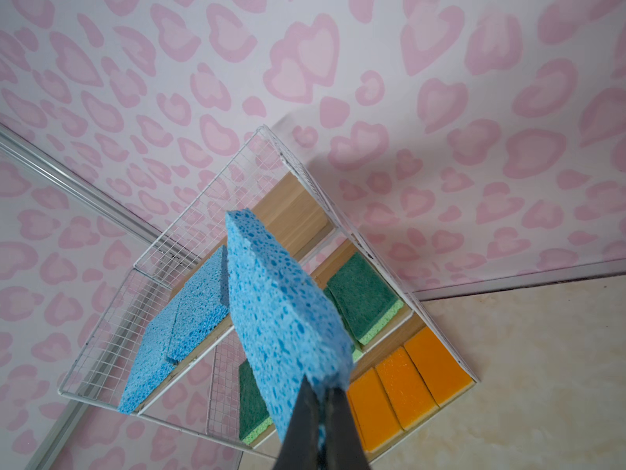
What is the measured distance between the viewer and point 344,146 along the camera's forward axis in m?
0.407

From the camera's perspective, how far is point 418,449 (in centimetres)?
44.2

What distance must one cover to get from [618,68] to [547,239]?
252mm

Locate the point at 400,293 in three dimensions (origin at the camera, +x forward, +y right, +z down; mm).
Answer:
(309, 104, 65)

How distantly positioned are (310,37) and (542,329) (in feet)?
1.765

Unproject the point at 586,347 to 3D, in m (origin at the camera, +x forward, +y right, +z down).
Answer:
(0.375, 0.404, 0.154)

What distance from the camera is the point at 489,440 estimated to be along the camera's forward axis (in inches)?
15.33

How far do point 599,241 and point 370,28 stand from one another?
18.21 inches

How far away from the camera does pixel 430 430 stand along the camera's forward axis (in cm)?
44.5

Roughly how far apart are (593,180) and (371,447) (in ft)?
1.688

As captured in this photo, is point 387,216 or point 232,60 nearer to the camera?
point 232,60

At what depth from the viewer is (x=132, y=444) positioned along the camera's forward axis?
1.995ft

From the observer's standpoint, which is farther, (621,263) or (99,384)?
(99,384)

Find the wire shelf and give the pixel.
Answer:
[206, 195]

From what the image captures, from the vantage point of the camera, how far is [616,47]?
0.247m

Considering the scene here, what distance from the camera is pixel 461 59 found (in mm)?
290

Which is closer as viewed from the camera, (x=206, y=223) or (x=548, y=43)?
(x=548, y=43)

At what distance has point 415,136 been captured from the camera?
366 mm
